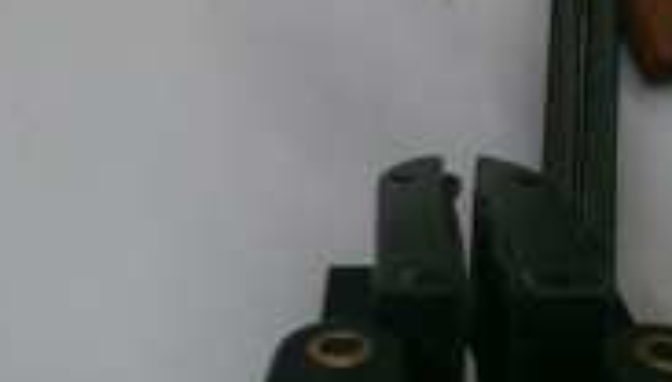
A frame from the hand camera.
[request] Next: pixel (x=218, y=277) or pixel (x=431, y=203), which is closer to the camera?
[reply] pixel (x=431, y=203)
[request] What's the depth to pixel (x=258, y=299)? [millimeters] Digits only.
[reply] 123
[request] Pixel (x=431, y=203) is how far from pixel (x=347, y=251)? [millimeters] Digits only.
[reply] 42
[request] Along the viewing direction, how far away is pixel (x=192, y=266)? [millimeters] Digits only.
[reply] 126
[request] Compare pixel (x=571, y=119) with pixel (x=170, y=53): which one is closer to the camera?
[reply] pixel (x=571, y=119)
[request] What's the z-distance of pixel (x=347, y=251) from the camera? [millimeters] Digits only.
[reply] 124
